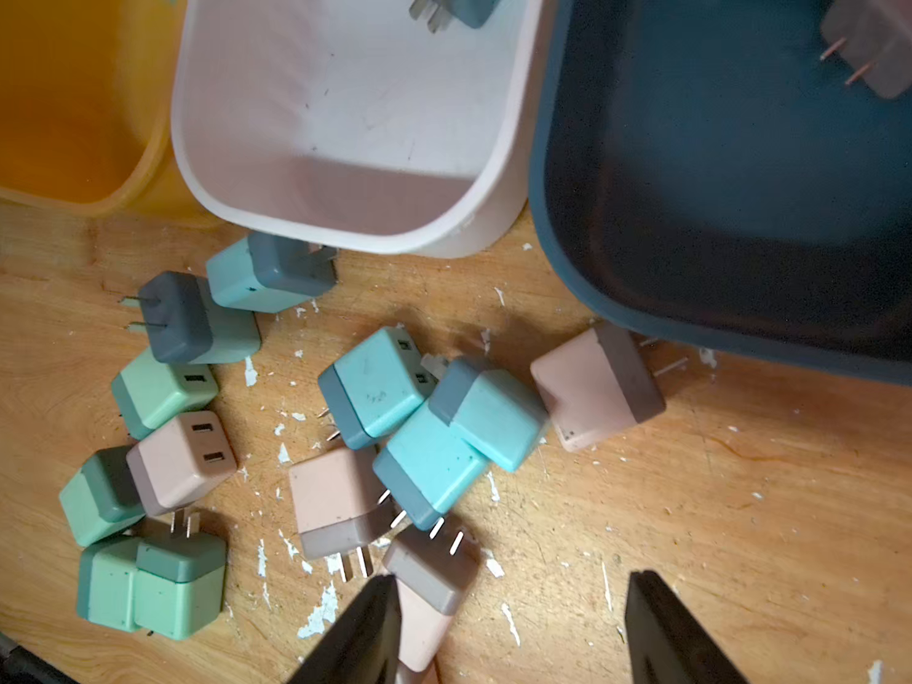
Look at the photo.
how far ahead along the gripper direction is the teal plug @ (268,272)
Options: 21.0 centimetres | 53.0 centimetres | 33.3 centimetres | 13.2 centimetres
13.2 centimetres

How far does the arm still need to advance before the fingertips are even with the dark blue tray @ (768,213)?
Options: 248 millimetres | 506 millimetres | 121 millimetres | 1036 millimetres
121 millimetres

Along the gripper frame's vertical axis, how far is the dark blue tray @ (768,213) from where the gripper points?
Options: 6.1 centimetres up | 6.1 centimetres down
6.1 centimetres up

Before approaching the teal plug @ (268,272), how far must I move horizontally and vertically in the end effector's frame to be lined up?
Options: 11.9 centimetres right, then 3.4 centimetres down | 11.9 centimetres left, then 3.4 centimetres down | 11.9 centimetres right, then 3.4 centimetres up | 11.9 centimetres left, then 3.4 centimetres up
11.9 centimetres left, then 3.4 centimetres up

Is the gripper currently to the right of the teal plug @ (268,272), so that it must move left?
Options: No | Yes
Yes

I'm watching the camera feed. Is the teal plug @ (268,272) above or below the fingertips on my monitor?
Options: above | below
above

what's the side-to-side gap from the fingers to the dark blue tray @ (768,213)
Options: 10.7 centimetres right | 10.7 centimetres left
10.7 centimetres right

